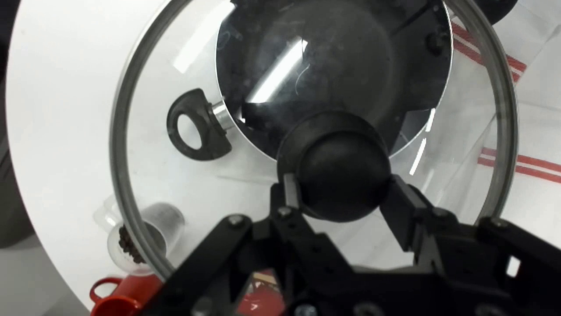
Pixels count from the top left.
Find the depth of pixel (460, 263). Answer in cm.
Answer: 9.2 cm.
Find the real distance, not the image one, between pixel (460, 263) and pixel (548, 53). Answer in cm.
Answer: 47.3 cm.
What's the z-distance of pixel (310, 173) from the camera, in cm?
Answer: 15.8 cm.
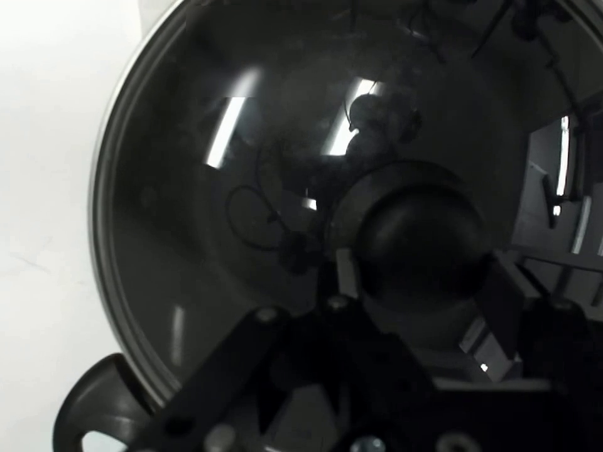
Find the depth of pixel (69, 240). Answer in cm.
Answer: 32.2 cm.
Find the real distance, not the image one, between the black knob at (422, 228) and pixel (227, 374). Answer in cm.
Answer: 8.6 cm.
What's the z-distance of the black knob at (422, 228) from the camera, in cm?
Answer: 15.5 cm.
